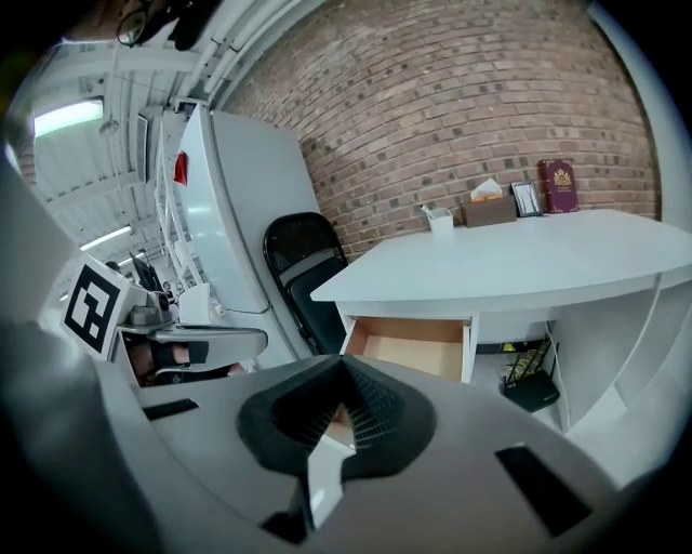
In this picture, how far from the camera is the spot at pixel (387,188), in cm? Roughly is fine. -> 74
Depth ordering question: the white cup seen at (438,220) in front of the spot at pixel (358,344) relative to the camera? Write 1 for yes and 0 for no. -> 0
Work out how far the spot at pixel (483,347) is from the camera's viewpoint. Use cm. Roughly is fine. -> 79
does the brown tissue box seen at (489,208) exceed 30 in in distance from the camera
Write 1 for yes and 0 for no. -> 0
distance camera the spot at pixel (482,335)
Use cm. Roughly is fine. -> 77
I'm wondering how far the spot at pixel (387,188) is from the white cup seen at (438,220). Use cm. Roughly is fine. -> 31
